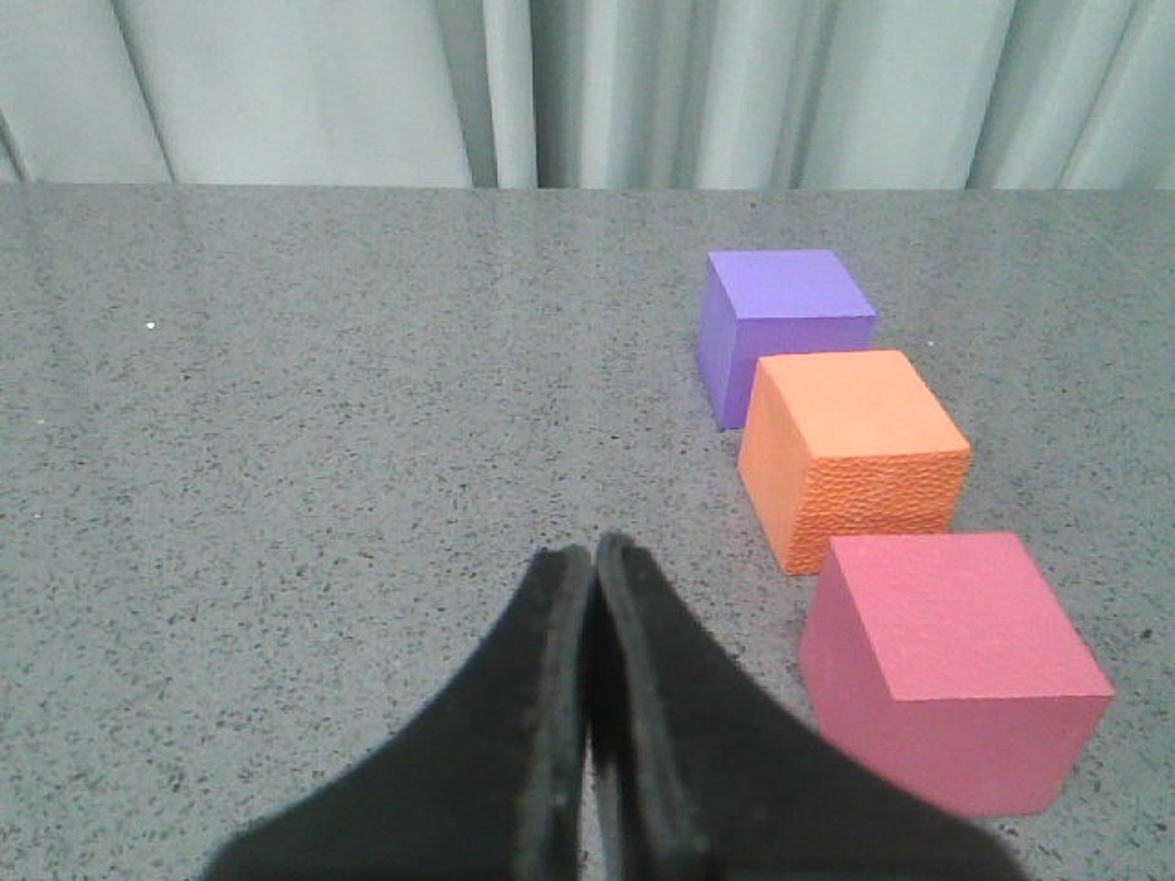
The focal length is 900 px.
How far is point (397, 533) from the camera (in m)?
0.351
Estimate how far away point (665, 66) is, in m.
0.615
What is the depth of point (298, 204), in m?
0.586
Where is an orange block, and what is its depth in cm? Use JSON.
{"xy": [854, 450], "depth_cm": 30.9}
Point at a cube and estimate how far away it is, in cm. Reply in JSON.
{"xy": [951, 678], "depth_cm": 23.6}
